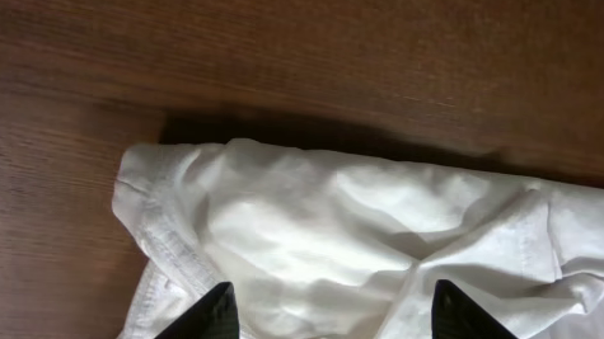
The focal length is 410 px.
[INFO] the point at [200, 155] distance from viewpoint: 17.7 centimeters
[INFO] the point at [279, 136] behind the point at [186, 208] (depth): 2.8 centimeters
[INFO] the point at [65, 98] depth estimate: 18.3 centimeters
[INFO] the point at [602, 184] distance to camera: 24.2 centimeters
